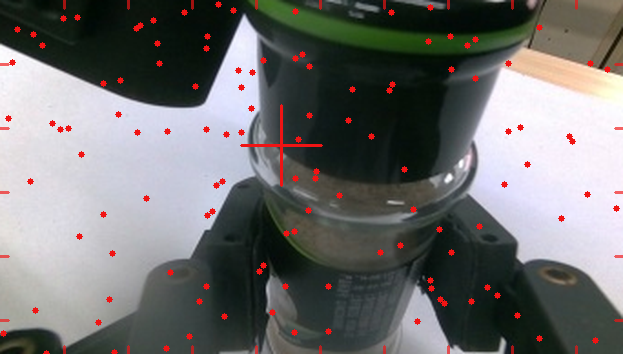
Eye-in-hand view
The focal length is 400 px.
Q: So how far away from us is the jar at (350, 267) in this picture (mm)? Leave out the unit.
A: 64
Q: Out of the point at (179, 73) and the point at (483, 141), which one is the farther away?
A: point at (483, 141)
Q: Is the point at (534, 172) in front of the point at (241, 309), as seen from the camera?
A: No
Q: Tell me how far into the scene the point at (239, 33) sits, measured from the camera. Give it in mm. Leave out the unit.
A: 291
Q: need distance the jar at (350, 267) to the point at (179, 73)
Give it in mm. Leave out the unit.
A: 41
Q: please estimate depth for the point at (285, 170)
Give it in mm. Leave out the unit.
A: 57
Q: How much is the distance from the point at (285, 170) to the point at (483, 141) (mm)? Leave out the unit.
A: 176
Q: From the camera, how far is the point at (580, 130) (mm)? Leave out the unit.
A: 217
